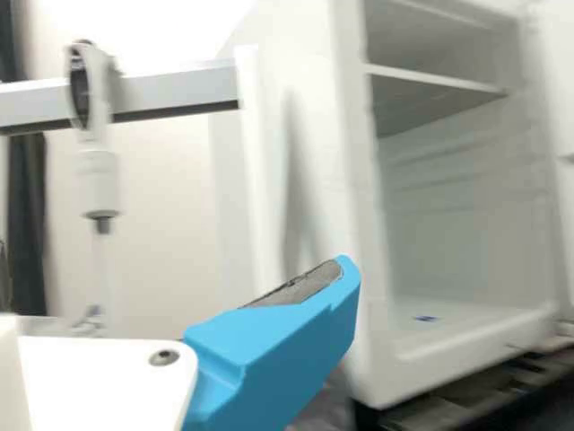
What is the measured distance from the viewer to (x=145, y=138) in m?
1.219

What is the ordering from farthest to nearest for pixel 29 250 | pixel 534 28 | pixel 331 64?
pixel 29 250
pixel 534 28
pixel 331 64

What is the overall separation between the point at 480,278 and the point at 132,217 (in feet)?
3.210

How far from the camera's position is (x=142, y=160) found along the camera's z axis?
1213 millimetres

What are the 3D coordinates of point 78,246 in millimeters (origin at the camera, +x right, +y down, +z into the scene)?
(-651, 96, 1212)

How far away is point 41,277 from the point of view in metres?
1.159

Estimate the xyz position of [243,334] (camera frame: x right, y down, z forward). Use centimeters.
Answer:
(-0.9, 2.4, 7.8)

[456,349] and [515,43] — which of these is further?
[515,43]

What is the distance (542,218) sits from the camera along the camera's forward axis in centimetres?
50.7

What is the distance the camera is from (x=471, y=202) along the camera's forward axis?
0.596 m

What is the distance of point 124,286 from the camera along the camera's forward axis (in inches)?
46.26

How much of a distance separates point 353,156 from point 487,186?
30.5cm

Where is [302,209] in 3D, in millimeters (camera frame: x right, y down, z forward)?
(12, -6, 401)

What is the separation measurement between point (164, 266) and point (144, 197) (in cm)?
22.1

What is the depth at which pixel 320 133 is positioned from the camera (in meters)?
0.382

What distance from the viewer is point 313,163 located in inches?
15.28

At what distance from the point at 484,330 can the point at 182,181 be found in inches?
39.00

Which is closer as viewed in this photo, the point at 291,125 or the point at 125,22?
the point at 291,125

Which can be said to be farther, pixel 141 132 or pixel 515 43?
pixel 141 132

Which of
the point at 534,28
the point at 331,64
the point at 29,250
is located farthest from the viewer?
the point at 29,250

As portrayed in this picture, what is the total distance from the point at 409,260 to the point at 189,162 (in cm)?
77.6

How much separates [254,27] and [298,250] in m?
0.290

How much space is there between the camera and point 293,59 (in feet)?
1.370
